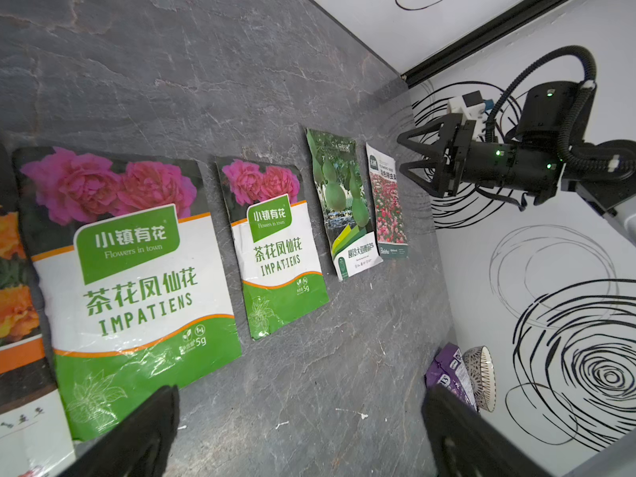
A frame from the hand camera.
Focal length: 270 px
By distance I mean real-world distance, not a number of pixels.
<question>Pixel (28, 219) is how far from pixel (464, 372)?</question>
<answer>63.3 cm</answer>
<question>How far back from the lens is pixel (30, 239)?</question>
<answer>12.4 cm</answer>
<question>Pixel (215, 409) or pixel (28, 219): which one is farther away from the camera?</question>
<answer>pixel (215, 409)</answer>
